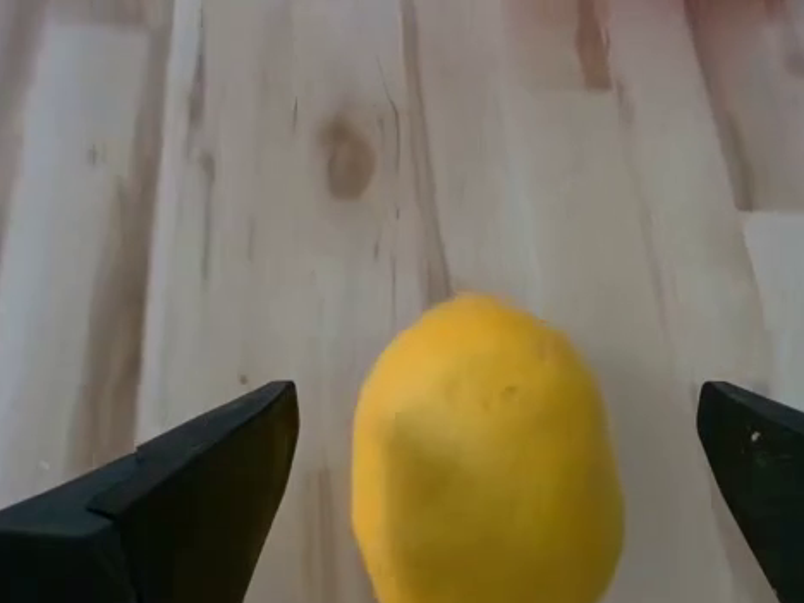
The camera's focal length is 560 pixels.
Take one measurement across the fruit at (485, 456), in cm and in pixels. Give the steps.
True size ≈ 6.2 cm
Edge pixels: (353, 456), (614, 456)
Size in the image = 614 − 353 = 261 px
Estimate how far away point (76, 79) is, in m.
0.200
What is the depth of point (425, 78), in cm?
22.6
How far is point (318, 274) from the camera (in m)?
0.192
